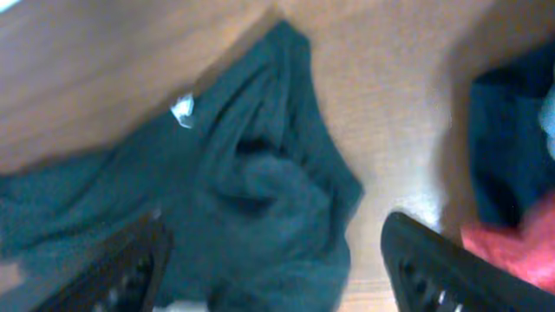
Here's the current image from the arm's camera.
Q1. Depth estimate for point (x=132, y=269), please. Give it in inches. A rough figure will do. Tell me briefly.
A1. The estimated depth of point (x=132, y=269) from the camera is 3 in.

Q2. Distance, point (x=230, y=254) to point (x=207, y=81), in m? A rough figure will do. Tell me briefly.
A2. Between point (x=230, y=254) and point (x=207, y=81), the distance is 0.19 m.

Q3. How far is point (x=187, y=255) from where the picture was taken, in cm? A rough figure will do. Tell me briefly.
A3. From the viewpoint of this photo, point (x=187, y=255) is 34 cm away.

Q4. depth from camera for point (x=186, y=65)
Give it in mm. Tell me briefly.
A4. The distance from the camera to point (x=186, y=65) is 282 mm.

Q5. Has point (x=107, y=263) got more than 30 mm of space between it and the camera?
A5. yep

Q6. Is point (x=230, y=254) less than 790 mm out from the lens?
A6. yep

